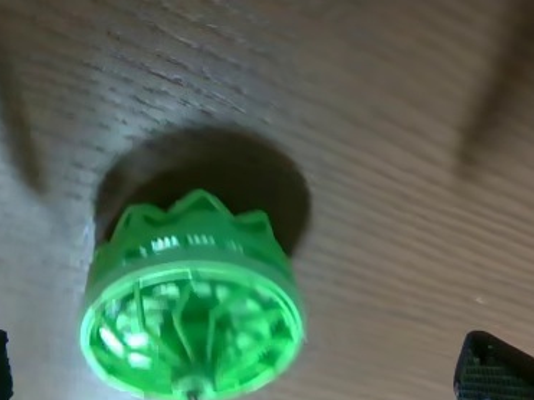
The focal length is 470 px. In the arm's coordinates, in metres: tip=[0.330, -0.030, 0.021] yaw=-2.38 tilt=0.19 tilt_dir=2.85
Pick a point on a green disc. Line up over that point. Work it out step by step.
Green disc: pixel (192, 328)
Spot straight below the gripper: (221, 353)
Error right in the picture: about -0.006 m
Error up in the picture: about 0.004 m
Picture right, in the arm's axes = (cos(yaw), sin(yaw)) = (cos(-2.38), sin(-2.38)) = (-0.724, -0.690)
Picture up, in the arm's axes = (-sin(yaw), cos(yaw)) = (0.690, -0.724)
Move = error right * picture right + error up * picture up = -0.006 * (-0.724, -0.690) + 0.004 * (0.690, -0.724) = (0.007, 0.001) m
Target = tip + move = (0.330, -0.030) + (0.007, 0.001) = (0.337, -0.029) m
Distance to move = sqrt(0.007^2 + 0.001^2) = 0.007 m
Already lined up (within 0.02 m)? 0.007 < 0.02, so yes
